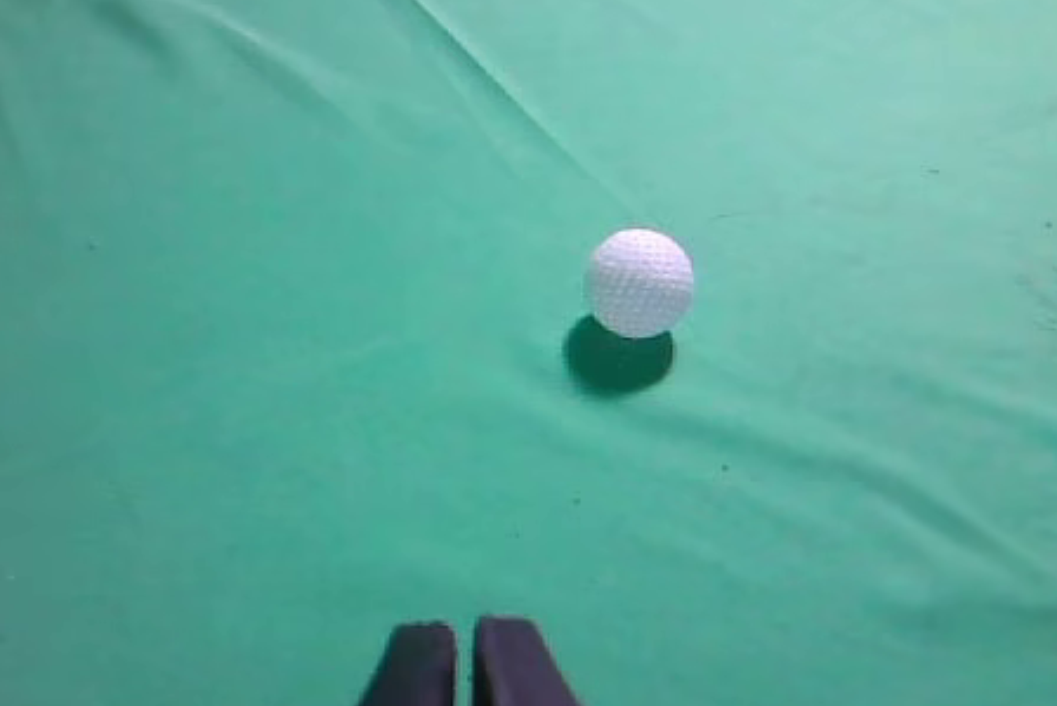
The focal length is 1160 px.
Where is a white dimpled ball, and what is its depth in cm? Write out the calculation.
Location: (640, 279)
Opposite edges: (640, 230), (640, 336)
Apparent size = 336 − 230 = 106 px
Real size ≈ 3.8 cm
Depth = focal length × real size ÷ apparent size = 1160 × 3.8 ÷ 106 = 41.6 cm
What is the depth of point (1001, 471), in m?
0.392
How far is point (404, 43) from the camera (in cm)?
59.2
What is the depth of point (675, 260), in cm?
41.5
